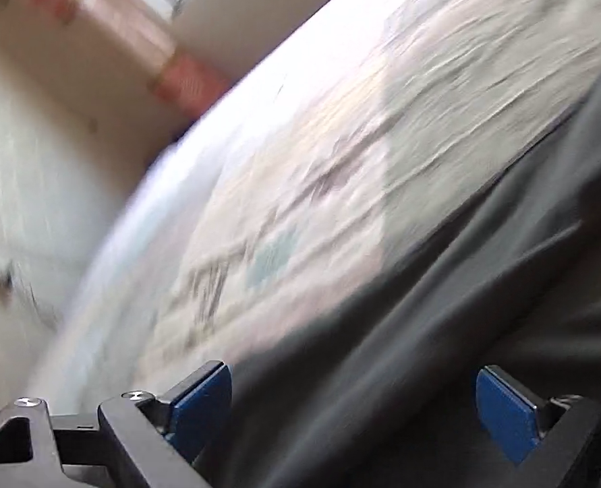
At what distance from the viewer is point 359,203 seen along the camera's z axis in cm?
39.3

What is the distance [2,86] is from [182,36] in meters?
1.05

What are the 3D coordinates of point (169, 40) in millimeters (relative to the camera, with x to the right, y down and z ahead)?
(-740, -1112, 2552)

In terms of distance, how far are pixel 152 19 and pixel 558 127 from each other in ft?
9.01

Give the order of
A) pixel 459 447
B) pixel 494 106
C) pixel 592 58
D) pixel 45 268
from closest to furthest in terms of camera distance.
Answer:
1. pixel 459 447
2. pixel 592 58
3. pixel 494 106
4. pixel 45 268

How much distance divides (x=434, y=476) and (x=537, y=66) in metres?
0.28

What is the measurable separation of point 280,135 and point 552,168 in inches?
20.07

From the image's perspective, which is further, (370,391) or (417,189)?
(417,189)

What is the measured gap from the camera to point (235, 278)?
50.3 centimetres

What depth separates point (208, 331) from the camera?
0.47 meters

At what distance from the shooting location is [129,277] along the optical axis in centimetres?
92.8

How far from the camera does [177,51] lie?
8.372 ft

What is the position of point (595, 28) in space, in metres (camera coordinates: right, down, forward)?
(0.198, -0.152, 0.280)

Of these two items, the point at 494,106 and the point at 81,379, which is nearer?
the point at 494,106

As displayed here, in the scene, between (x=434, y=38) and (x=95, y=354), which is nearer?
(x=434, y=38)

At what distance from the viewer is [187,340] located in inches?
19.43

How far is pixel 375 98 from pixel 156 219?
28.10 inches

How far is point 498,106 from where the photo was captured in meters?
0.32

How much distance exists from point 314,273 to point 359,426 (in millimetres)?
184

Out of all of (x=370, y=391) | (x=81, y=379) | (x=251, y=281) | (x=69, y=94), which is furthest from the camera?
(x=69, y=94)

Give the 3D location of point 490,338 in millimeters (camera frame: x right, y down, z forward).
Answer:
(76, 38, 189)

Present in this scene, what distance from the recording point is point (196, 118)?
8.794 feet

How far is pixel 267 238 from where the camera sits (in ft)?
1.64
